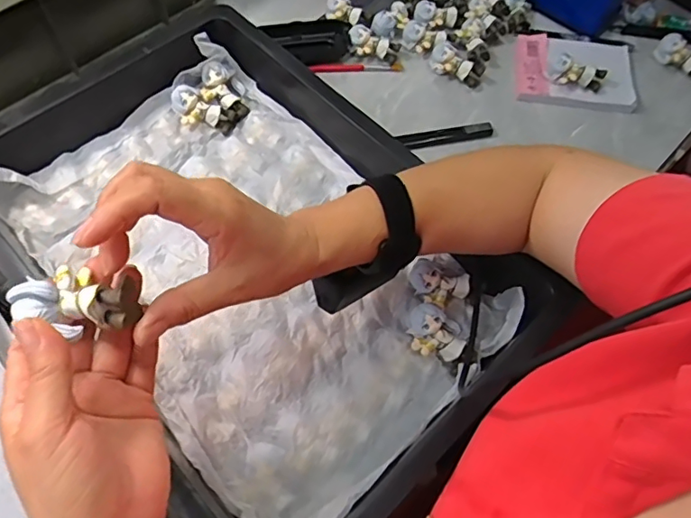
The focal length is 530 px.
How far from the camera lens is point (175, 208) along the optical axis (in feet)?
0.849

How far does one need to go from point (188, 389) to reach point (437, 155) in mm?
329

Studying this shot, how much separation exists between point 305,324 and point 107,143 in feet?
0.872

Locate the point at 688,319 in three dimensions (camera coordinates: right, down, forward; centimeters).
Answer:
(14.8, 2.6, 22.7)

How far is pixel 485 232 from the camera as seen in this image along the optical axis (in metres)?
0.362

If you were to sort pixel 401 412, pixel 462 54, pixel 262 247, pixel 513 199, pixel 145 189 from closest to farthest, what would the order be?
pixel 145 189 → pixel 262 247 → pixel 513 199 → pixel 401 412 → pixel 462 54

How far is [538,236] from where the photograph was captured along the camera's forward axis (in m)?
0.368

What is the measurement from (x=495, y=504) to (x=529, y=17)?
0.490m

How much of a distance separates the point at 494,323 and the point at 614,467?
0.220m

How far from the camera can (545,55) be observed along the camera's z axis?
538 mm

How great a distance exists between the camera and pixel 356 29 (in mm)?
572

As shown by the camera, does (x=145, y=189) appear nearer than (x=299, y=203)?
Yes

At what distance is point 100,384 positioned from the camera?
274mm

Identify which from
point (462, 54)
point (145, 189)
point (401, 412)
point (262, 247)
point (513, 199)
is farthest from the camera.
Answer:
point (462, 54)

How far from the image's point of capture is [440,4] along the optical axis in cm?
57.5

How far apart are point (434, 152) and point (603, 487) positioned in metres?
0.379

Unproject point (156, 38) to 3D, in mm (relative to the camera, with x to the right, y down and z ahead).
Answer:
(-177, -206, 493)

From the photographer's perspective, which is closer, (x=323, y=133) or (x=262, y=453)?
(x=262, y=453)

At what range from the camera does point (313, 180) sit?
0.499 metres

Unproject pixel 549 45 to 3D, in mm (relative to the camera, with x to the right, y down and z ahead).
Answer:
(210, -219, 543)

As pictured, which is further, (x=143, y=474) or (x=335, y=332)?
(x=335, y=332)

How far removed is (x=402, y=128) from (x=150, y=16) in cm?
35.1

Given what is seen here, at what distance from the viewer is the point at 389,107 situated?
56.5 centimetres
